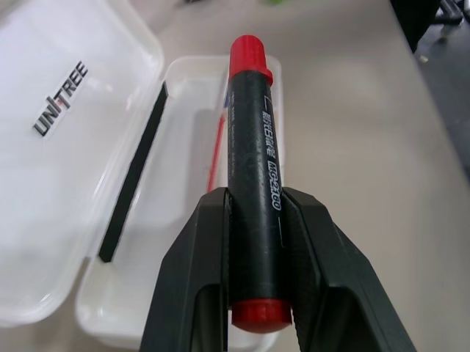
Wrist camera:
| the red-capped black marker at (258, 285) width estimate | 17 mm |
| Distance (the red-capped black marker at (258, 285), the lid at (82, 61)) | 150 mm |
